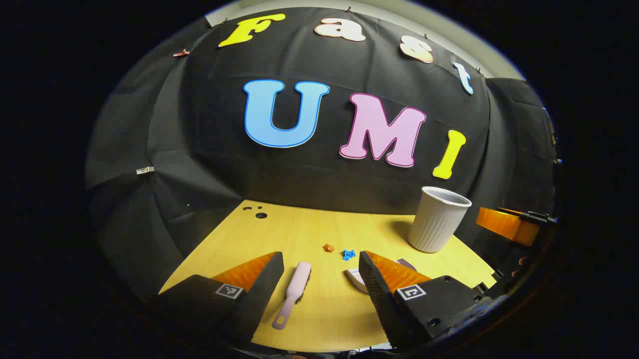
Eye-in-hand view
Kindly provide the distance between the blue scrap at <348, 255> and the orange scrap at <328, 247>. Somewhere around 3.1 inches.
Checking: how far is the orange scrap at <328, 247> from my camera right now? The camera is 20.5 inches from the orange scrap at <328, 247>.
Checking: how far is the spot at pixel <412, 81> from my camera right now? 18.8 inches or so.
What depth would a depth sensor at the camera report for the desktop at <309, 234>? Approximately 23.8 inches.
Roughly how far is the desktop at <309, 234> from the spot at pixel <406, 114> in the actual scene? Best guess: 27.6 inches.
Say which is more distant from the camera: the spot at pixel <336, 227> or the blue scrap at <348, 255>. The spot at pixel <336, 227>, it's more distant.
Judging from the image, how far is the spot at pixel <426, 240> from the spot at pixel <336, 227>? roughly 15.6 inches
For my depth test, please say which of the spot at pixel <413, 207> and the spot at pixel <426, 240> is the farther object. The spot at pixel <413, 207> lies farther out.
